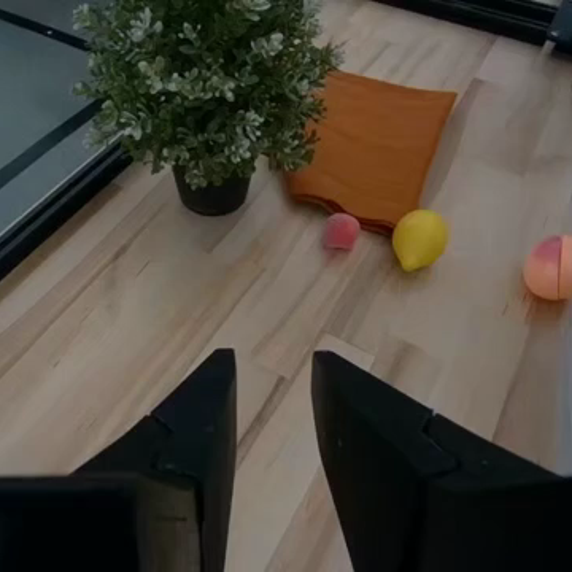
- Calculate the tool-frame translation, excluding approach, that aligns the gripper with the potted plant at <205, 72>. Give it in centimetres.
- 2.6 cm left and 7.5 cm up.
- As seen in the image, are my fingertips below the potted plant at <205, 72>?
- Yes.
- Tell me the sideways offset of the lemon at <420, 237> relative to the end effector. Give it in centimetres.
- 14.4 cm right.
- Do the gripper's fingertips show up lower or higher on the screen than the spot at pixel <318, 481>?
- Higher.
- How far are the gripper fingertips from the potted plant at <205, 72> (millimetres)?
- 266 mm.
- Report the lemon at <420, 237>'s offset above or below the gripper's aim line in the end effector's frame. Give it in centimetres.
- 4.6 cm down.
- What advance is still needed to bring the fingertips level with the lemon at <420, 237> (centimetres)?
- 31.0 cm.
